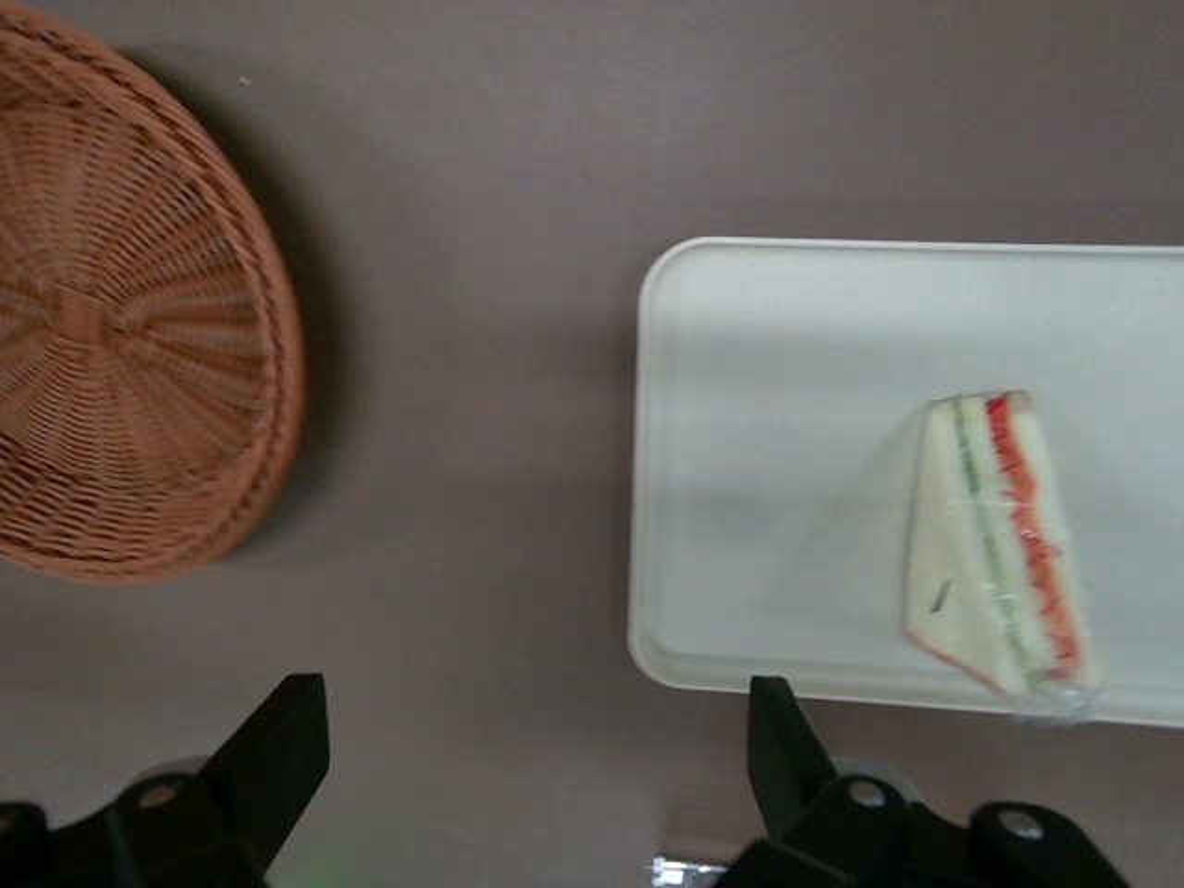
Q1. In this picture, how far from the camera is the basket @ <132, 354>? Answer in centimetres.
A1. The basket @ <132, 354> sits about 40.5 centimetres away.

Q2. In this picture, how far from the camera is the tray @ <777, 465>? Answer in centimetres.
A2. The tray @ <777, 465> sits about 39.6 centimetres away.

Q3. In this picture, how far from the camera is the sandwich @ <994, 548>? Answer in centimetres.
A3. The sandwich @ <994, 548> sits about 33.0 centimetres away.

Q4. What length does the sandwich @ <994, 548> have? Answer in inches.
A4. Somewhere around 5.9 inches.

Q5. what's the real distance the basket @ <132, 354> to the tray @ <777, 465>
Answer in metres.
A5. I get 0.370 metres.

